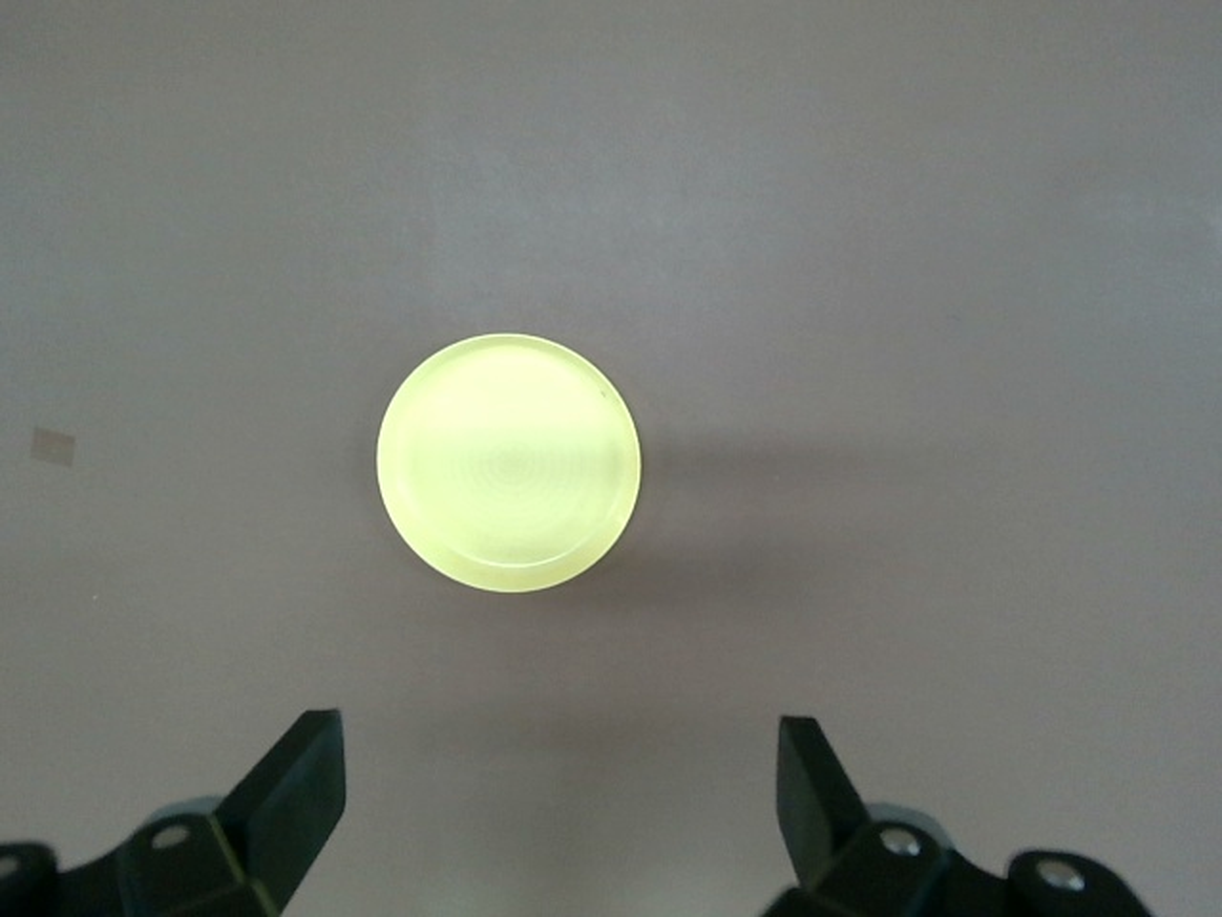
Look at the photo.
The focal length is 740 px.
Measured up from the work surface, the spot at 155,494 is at 0.0 cm.
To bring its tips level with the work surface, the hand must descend 37.7 cm.
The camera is 52.7 cm above the work surface.
